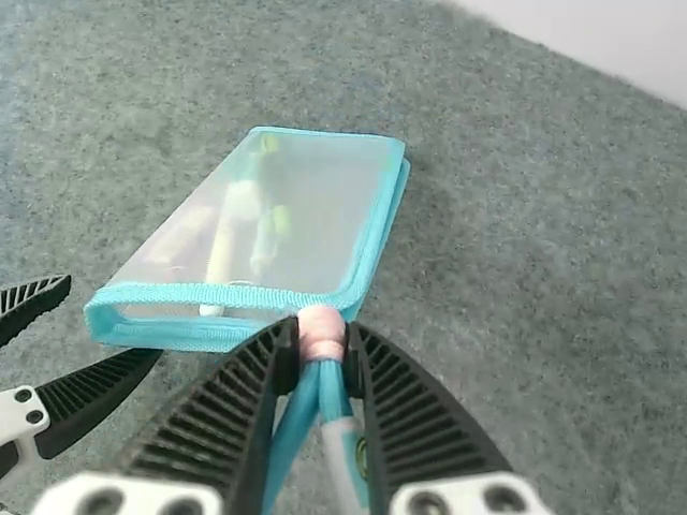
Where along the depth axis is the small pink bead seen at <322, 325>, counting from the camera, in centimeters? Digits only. 13.6
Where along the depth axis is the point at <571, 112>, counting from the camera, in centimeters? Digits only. 43.8
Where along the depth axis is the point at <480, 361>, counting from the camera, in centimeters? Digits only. 34.7
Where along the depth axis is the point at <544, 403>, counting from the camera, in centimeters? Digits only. 33.8
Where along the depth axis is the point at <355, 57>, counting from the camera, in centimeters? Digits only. 45.8
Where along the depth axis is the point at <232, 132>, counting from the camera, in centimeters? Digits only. 42.5
